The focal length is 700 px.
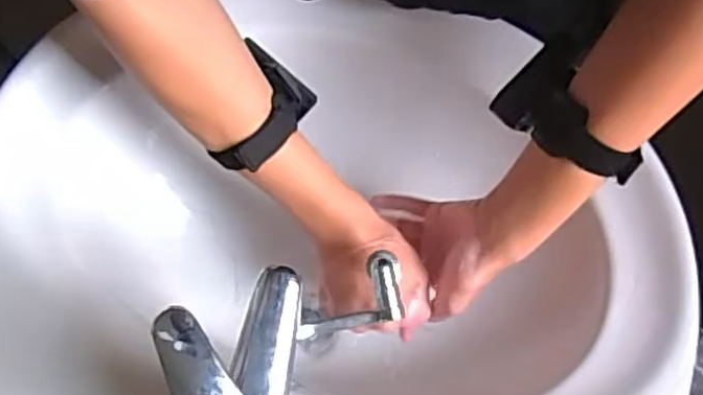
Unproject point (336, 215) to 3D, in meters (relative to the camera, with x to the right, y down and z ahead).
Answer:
(-0.012, 0.015, 0.529)

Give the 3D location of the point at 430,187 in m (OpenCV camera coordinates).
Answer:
(0.069, -0.007, 0.631)

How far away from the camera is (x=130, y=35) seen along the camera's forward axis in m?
0.404

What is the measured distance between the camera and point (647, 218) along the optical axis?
53.4cm

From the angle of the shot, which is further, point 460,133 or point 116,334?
point 460,133

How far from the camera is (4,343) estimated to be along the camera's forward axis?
1.567ft

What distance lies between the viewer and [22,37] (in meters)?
1.026

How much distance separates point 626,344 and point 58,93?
0.478 meters

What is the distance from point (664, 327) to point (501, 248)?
0.434 ft

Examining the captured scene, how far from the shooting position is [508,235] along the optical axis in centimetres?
49.6

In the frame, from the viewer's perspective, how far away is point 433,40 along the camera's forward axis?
0.621m

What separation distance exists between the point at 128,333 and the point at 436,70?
33.9cm

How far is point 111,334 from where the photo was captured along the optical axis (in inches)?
20.08

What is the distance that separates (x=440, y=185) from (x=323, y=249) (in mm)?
138

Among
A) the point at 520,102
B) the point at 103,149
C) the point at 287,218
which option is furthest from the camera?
the point at 287,218

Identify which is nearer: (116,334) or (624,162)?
(624,162)

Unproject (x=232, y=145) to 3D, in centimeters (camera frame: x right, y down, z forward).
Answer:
(-7.9, -3.3, 46.5)

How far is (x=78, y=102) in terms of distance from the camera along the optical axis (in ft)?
1.870

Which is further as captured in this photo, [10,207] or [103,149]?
[103,149]

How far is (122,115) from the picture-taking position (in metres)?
0.589

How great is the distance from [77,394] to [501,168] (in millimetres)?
382

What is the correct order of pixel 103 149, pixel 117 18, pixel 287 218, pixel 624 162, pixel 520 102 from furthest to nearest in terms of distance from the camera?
pixel 287 218 > pixel 103 149 > pixel 520 102 > pixel 624 162 > pixel 117 18

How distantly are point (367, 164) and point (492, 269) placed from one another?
0.177 m
